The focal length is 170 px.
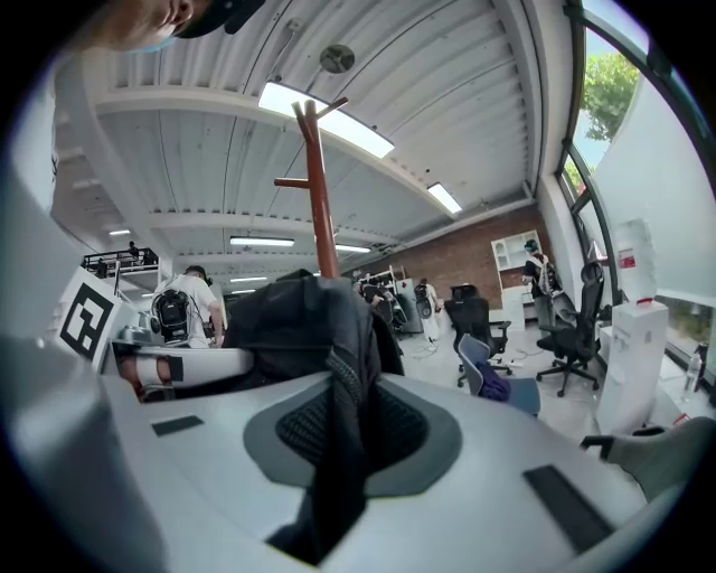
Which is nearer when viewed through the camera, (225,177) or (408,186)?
(225,177)

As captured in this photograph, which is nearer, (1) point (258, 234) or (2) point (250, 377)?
(2) point (250, 377)

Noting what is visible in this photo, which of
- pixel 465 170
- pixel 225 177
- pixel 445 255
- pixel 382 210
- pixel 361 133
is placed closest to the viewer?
pixel 361 133

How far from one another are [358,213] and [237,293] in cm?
457.2

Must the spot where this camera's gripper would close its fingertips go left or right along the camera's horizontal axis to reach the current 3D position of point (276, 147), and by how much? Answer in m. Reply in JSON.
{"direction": "left", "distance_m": 0.905}

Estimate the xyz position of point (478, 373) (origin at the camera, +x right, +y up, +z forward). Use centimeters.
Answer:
(65.3, -47.9, 76.7)

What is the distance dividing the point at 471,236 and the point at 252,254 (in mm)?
5602

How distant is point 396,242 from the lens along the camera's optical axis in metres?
4.818

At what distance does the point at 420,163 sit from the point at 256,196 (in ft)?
7.966

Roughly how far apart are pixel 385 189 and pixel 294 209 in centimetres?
158.7

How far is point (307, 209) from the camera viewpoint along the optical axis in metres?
2.771

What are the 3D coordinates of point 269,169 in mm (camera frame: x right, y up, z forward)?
(-1136, 1460, 1691)

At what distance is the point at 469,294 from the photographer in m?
1.495

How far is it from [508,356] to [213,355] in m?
3.015

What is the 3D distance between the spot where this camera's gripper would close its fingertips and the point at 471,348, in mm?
1244

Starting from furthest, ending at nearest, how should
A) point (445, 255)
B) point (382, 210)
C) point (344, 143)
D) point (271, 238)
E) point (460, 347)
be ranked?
1. point (445, 255)
2. point (382, 210)
3. point (271, 238)
4. point (344, 143)
5. point (460, 347)

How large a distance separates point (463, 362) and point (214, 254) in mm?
5171

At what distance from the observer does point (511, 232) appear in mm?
2953

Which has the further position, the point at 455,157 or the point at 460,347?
the point at 455,157

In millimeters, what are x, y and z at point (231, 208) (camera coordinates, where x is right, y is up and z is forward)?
(-2059, 1247, 2149)

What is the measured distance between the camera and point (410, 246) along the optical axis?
479.7 cm

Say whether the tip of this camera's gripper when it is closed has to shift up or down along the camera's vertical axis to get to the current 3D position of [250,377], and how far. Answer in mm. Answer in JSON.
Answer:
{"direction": "down", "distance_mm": 27}

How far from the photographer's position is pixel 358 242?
14.693ft

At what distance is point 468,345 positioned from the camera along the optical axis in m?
1.005

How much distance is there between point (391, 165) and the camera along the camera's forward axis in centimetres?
188.5

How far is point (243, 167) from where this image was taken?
59.78 inches

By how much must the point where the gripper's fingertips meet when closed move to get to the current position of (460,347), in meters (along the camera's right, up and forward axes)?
(0.621, -0.319, 0.814)
